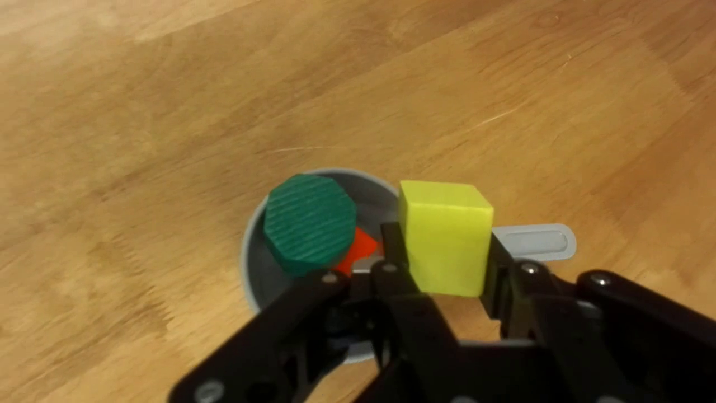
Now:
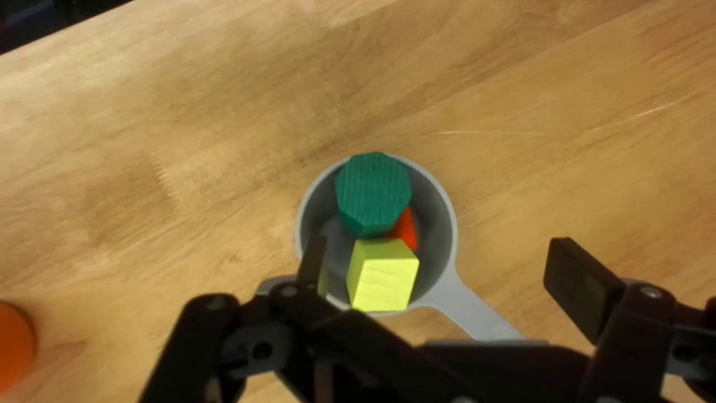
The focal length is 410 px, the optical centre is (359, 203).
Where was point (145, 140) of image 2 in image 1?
out of view
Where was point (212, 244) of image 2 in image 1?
out of view
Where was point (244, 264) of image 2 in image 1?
[10, 338]
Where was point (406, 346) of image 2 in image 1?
on the gripper
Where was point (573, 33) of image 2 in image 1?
[407, 48]
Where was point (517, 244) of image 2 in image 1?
hidden
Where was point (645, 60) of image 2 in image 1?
[479, 71]
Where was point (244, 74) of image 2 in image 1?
[20, 95]
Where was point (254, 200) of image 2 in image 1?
[30, 248]
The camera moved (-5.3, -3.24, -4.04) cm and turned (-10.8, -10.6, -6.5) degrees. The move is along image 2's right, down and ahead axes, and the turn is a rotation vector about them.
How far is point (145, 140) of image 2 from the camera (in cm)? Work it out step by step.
Same point in image 1: out of view, so can't triangulate
Depth ≈ 26.4 cm
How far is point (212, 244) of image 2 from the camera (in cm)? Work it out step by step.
Same point in image 1: out of view, so can't triangulate
Depth ≈ 26.5 cm
